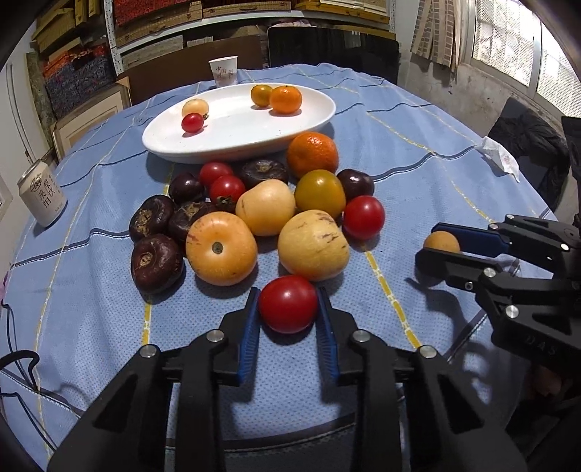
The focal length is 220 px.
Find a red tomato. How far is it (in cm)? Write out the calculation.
Location: (288, 303)
Endpoints: (258, 304), (317, 304)
Span in the image = 317 - 258 = 59 px
Real span ≈ 3.0 cm
Depth = focal length · real span / span in the image = 220 · 3.0 / 59 = 11.2 cm
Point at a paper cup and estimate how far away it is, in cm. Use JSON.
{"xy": [223, 72], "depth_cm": 41.2}
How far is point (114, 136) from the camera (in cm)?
33.5
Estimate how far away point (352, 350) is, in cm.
7.2
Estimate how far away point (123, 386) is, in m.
0.045
